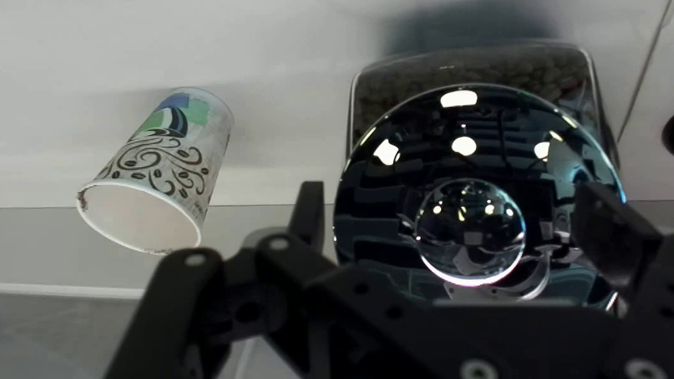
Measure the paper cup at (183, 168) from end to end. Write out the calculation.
Real size ≈ 13.0 cm
Edge pixels: (115, 242), (232, 117)
Size in pixels = √((232 - 115)² + (242 - 117)²) = 171 px
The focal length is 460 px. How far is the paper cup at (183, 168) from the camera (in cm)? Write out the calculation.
Distance = focal length × real size / size in pixels = 460 × 13.0 / 171 = 35.0 cm
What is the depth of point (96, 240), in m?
0.506
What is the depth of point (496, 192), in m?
0.189
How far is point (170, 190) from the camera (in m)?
0.306
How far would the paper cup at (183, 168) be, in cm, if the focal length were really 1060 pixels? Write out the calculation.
Distance = focal length × real size / size in pixels = 1060 × 13.0 / 171 = 80.6 cm
